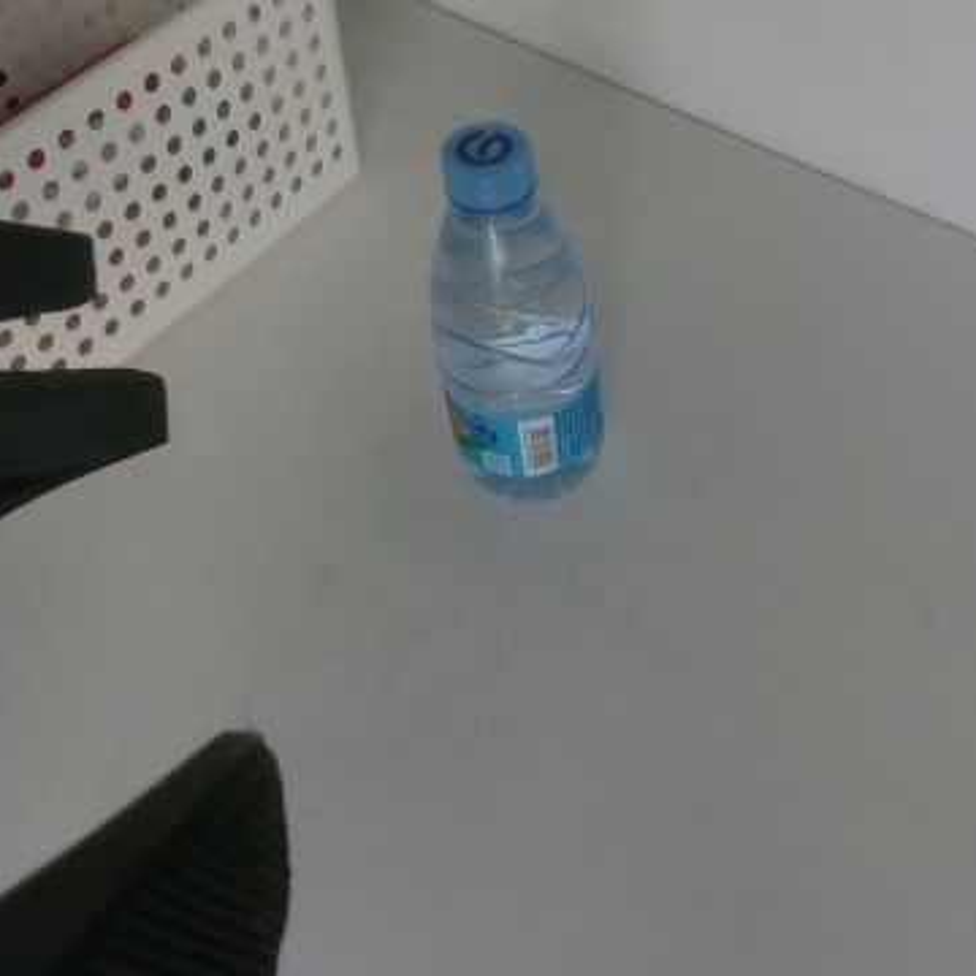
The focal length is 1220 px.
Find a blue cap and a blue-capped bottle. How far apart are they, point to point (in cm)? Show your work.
Blue cap: at (489, 153), depth ≈ 41.4 cm
Blue-capped bottle: at (513, 315), depth ≈ 44.3 cm
Gap across the image ≈ 5.1 cm
Depth gap = 44.3 - 41.4 = 2.9 cm
Total distance = √(gap across the image² + depth gap²) = √(5.1² + 2.9²) = 5.9 cm
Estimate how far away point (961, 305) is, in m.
0.599
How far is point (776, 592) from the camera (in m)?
0.502
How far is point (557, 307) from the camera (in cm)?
45.1
